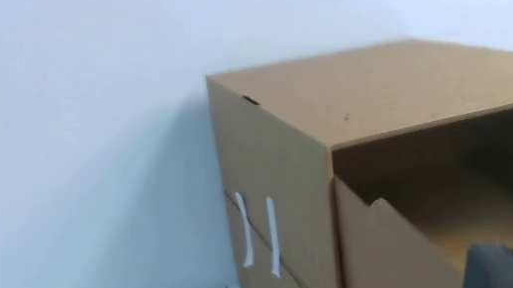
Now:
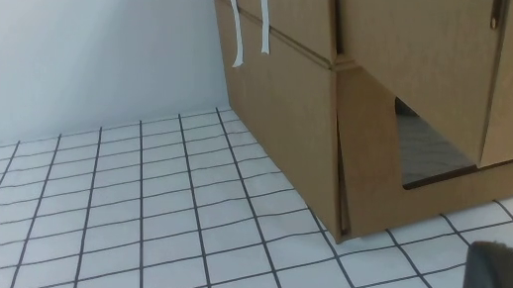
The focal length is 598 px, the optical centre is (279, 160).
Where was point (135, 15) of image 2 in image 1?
[152, 215]
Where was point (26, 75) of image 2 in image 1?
[50, 275]
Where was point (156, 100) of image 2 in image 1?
[171, 286]
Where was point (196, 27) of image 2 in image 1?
[209, 220]
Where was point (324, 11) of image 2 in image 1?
[331, 283]
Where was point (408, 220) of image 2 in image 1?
out of view
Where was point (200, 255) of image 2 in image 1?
out of view
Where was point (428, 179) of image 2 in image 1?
out of view
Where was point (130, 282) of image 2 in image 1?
out of view
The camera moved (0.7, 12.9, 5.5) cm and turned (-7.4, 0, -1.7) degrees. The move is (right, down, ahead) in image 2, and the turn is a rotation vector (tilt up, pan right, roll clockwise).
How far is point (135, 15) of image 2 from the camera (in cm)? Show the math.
Same point in image 1: (152, 215)
Lens distortion: small
With the camera's turn undone = (152, 215) rotated by (7.4, 0, 1.7) degrees = (152, 134)
Shift in y = 134 - 15 = 119 px
Pixels from centre = 134 - 160 = -26 px
Depth = (focal length · move down - pixels from centre · move ahead) / shift = (598 · 12.9 - (-26) · 5.5) / 119 = (7714.2 - (-143)) / 119 = 7857.2 / 119 = 66.0 cm
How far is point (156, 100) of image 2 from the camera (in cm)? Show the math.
Same point in image 1: (171, 286)
Lens distortion: small
With the camera's turn undone = (171, 286) rotated by (7.4, 0, 1.7) degrees = (170, 204)
Shift in y = 204 - 100 = 104 px
Pixels from centre = 204 - 160 = 44 px
Depth = (focal length · move down - pixels from centre · move ahead) / shift = (598 · 12.9 - 44 · 5.5) / 104 = (7714.2 - 242) / 104 = 7472.2 / 104 = 71.8 cm
